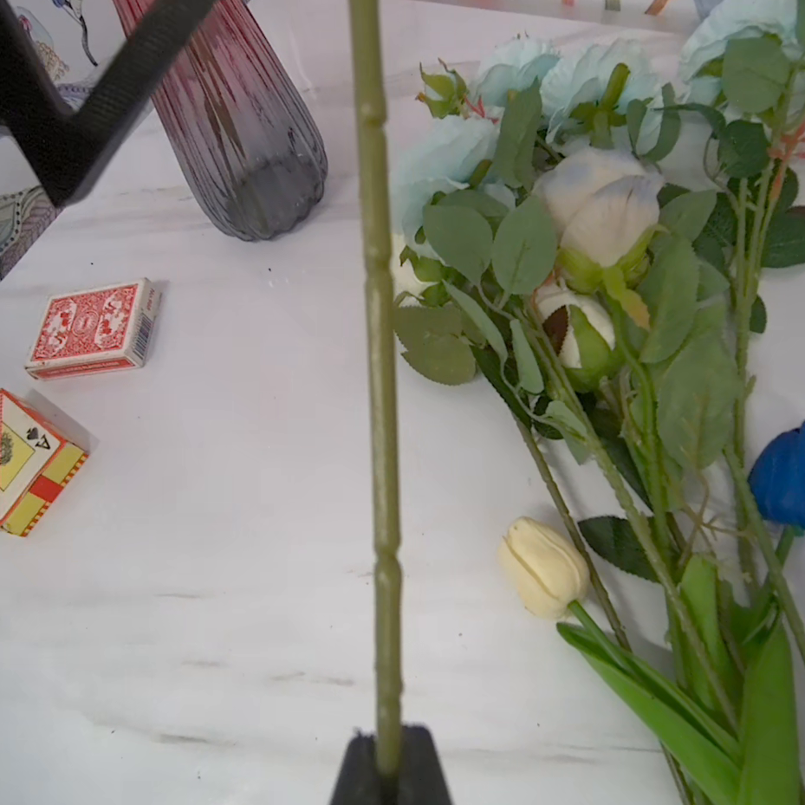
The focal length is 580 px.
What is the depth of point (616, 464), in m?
0.292
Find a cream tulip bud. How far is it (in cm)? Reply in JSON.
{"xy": [546, 568], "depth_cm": 25.8}
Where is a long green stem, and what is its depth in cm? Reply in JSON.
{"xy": [742, 488], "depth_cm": 26.3}
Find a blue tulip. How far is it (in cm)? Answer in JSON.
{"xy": [800, 492], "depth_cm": 24.3}
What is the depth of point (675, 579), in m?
0.250
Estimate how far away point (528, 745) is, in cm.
26.1
